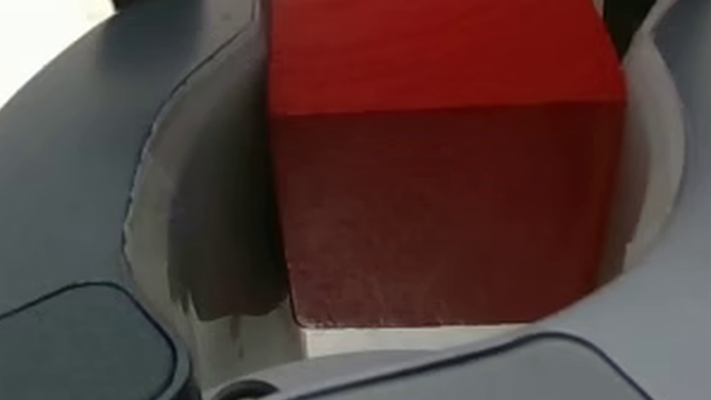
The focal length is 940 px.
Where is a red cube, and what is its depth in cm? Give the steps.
Location: (444, 87)
Edges: (272, 128), (623, 113)
Size in pixels = √((623 - 272)² + (128 - 113)²) = 351 px
True size ≈ 3.8 cm
Distance from the camera = focal length × true size / size in pixels = 940 × 3.8 / 351 = 10.2 cm
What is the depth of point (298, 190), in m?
0.108
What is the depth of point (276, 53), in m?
0.110
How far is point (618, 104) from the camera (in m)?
0.099
